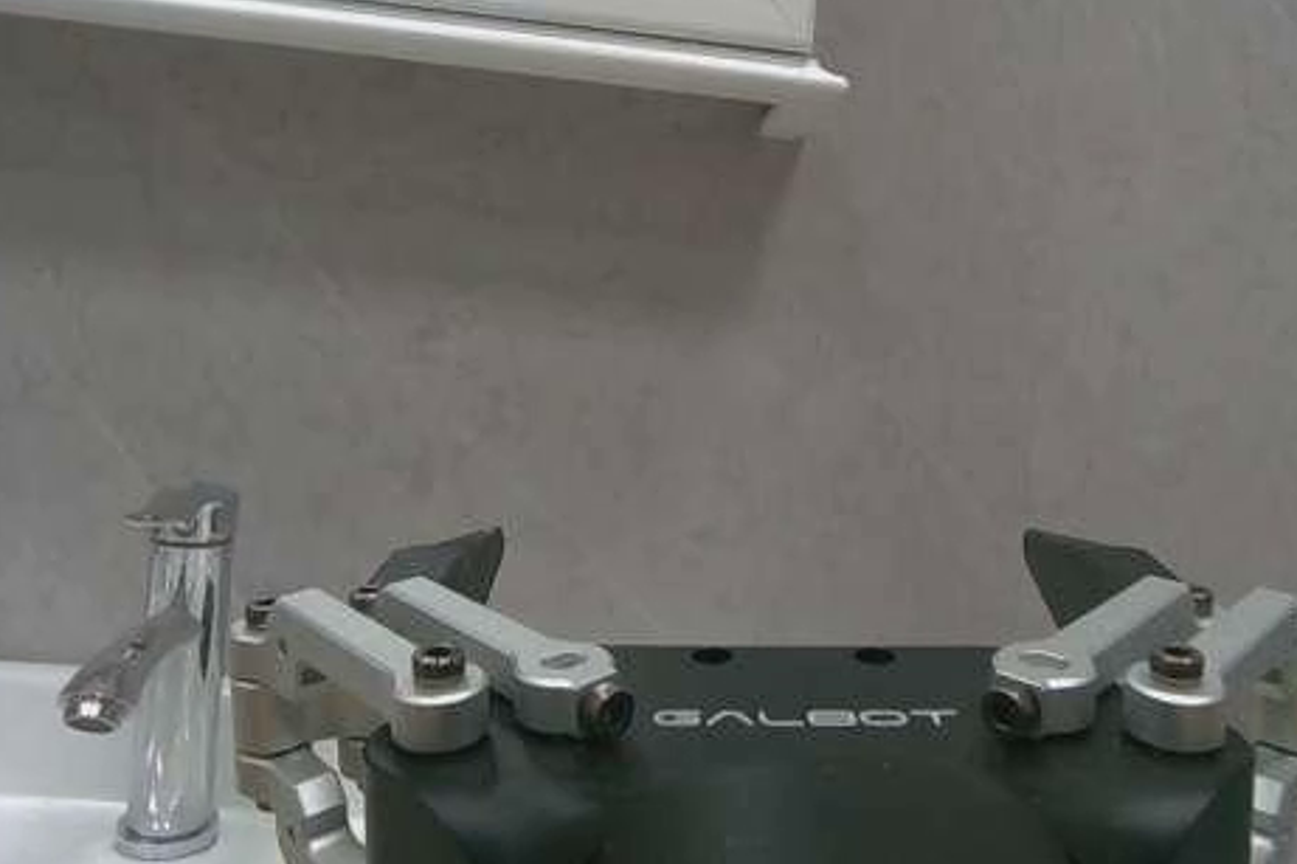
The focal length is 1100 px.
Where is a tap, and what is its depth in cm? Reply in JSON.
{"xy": [167, 811], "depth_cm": 56.2}
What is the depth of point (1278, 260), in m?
0.699
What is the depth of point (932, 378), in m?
0.679
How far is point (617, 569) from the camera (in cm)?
66.1
